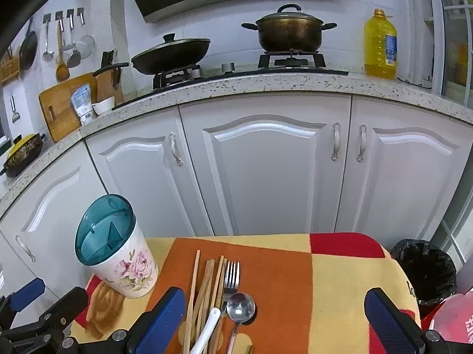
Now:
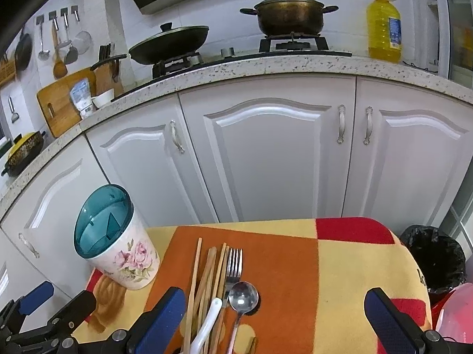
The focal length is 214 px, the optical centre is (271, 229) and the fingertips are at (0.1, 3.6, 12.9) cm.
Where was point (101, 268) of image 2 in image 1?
[101, 276]
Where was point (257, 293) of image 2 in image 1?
[254, 304]
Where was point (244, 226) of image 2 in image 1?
[241, 240]
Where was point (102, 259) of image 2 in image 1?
[104, 267]
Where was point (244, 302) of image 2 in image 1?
[241, 312]
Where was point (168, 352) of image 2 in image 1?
out of view
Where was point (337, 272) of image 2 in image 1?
[330, 284]
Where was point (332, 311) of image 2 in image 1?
[326, 321]
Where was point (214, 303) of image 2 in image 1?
[212, 313]
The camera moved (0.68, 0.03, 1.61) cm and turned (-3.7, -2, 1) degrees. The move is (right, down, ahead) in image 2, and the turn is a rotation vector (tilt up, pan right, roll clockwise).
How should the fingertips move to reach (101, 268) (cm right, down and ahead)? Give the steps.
In image 1: (101, 276)
Lens distortion: too large to triangulate
Depth ≈ 23.3 cm
Right of the camera ≈ -24.5 cm
Down from the camera ≈ 5.7 cm
Offset = (right, down, depth) - fingertips = (-24.5, 5.7, 23.3) - (0.1, 3.6, 12.9) = (-24.6, 2.1, 10.4) cm
Between the fingers? no
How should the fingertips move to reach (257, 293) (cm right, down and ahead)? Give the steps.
In image 1: (254, 304)
Lens distortion: small
Without the rotation = (254, 304) rotated by (3.7, 2, -1) degrees = (263, 289)
Disparity in x = 263 - 257 = 6 px, too small to triangulate
Depth ≈ 27.5 cm
Right of the camera ≈ -1.8 cm
Down from the camera ≈ 8.6 cm
Offset = (right, down, depth) - fingertips = (-1.8, 8.6, 27.5) - (0.1, 3.6, 12.9) = (-1.9, 5.0, 14.6) cm
Between the fingers? no
